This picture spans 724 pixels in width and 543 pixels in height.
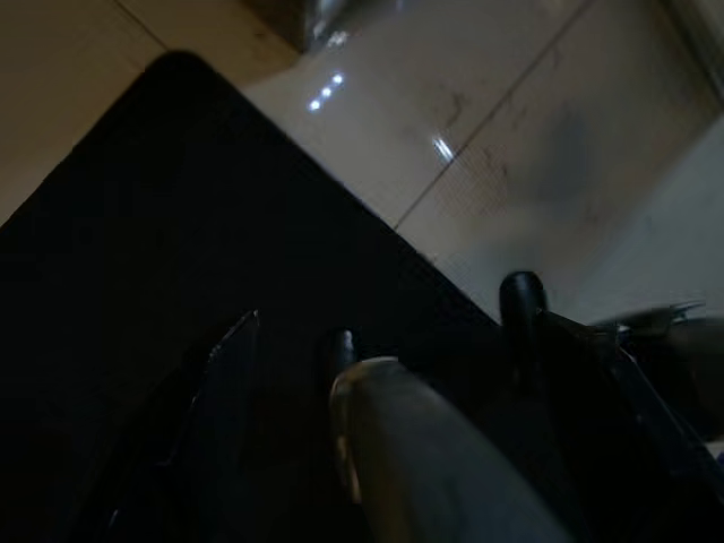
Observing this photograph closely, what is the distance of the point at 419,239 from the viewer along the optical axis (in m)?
0.653

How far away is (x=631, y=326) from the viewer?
398mm

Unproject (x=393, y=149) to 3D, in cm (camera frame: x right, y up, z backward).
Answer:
(4.3, 17.4, -64.6)

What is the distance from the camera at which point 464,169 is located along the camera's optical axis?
2.183 feet

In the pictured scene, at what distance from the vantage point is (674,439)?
6.7cm

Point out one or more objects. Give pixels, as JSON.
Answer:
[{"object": "black mat", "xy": [148, 260]}]

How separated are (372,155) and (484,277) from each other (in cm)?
24.0

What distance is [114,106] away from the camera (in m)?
0.578

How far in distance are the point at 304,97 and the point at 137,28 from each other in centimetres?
22.8

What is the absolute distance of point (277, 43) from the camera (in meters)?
0.607

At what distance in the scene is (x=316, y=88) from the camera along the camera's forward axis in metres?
0.623

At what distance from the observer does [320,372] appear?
1.981ft

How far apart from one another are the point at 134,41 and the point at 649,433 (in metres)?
0.691

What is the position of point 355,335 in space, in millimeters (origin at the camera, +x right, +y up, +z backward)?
(-10, -87, -624)

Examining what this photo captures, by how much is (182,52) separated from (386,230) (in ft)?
1.160
